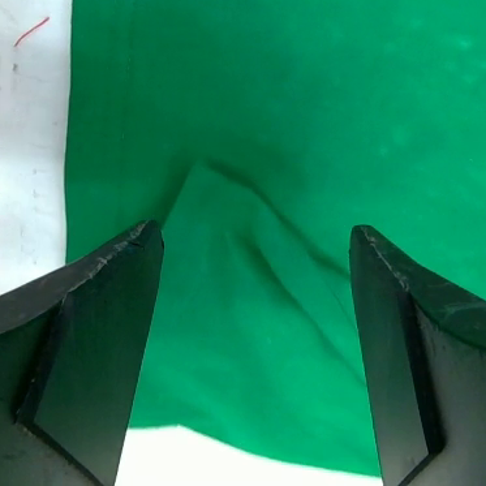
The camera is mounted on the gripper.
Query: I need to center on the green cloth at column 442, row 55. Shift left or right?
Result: The green cloth at column 442, row 55? right.
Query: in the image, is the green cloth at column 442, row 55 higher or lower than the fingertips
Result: The green cloth at column 442, row 55 is higher in the image.
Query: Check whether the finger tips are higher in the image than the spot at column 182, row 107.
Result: No.
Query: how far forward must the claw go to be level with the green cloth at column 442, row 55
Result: 5.8cm in the pointing direction.
